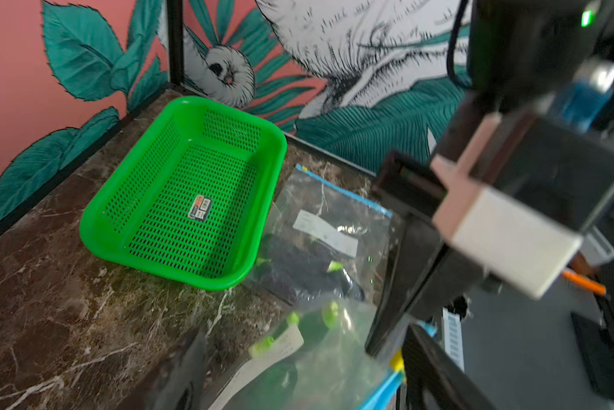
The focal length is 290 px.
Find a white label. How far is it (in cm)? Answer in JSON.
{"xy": [309, 223], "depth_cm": 61.2}
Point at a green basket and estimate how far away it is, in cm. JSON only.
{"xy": [208, 151], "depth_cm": 69.6}
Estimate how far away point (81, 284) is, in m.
0.47
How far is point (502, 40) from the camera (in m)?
0.13
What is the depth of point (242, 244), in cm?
56.3
